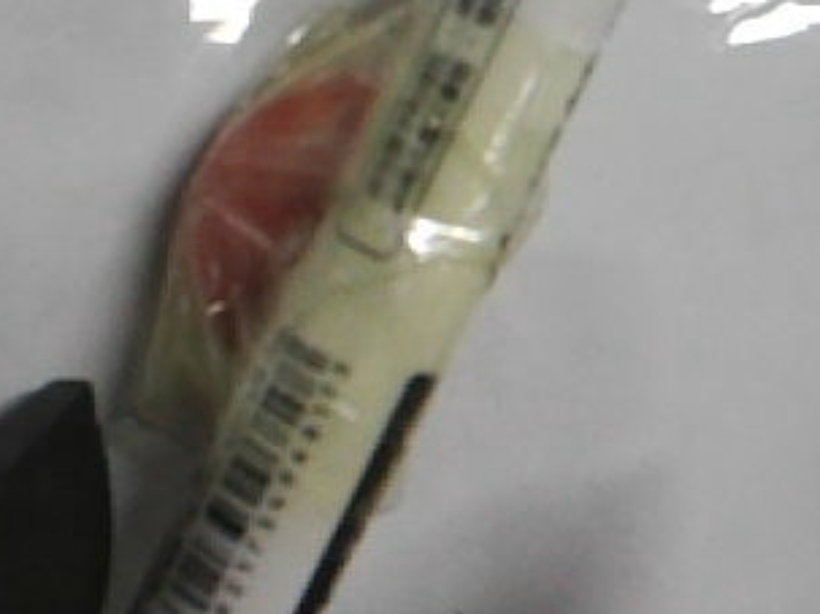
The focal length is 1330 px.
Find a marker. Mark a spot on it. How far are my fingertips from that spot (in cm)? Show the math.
Where the fingertips would meet: at (481, 490), depth ≈ 11.6 cm
Marker: at (512, 28), depth ≈ 10.1 cm
Ahead = object depth - fingertip depth = 10.1 - 11.6 = -1.5 cm
Right of the fingertips ≈ 0.2 cm
Down from the fingertips ≈ -3.9 cm
Straight-line distance = √(ahead² + right² + down²) = √((-1.5)² + 0.2² + (-3.9)²) = 4.2 cm
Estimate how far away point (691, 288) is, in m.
0.142
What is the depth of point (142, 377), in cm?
11.8
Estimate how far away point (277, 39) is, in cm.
11.8
